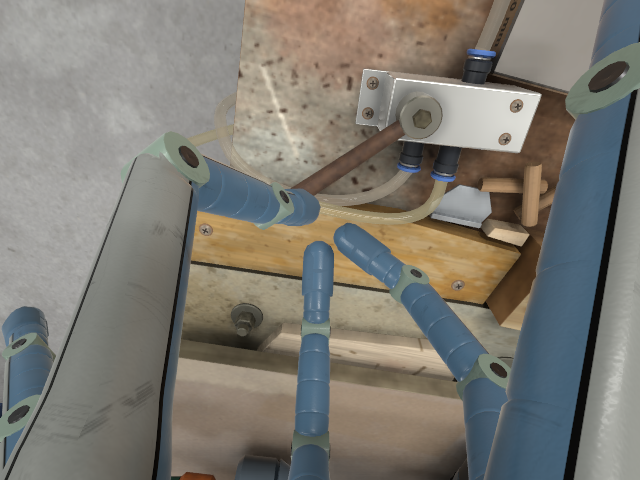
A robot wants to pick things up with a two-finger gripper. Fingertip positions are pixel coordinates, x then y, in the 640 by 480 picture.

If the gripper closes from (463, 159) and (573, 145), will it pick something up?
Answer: No

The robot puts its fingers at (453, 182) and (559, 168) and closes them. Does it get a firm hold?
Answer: Yes

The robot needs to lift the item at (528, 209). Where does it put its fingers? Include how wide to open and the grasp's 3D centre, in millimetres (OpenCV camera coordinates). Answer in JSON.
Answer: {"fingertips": [[491, 204], [541, 188]], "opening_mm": 34, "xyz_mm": [138, -30, 257]}

